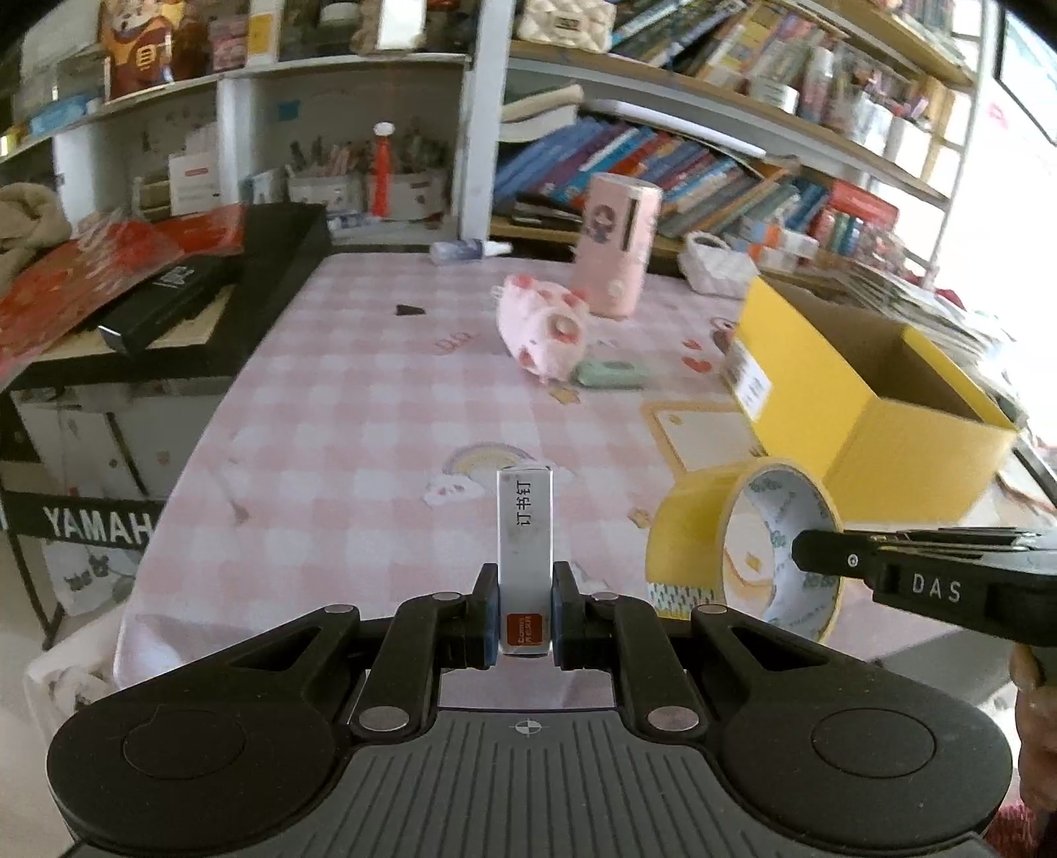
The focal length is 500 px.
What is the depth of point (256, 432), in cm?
33.7
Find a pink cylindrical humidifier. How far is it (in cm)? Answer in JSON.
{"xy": [621, 206], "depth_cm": 47.8}
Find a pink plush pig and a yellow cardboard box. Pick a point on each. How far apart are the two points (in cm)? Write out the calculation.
Pink plush pig: pixel (541, 317), depth ≈ 39.9 cm
Yellow cardboard box: pixel (842, 391), depth ≈ 29.9 cm
Difference in the image plane ≈ 22.4 cm
Depth difference = 39.9 − 29.9 = 10.0 cm
Total distance = √(difference in the image plane² + depth difference²) = √(22.4² + 10.0²) = 24.5 cm
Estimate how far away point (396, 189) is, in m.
0.734
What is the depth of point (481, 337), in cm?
48.4
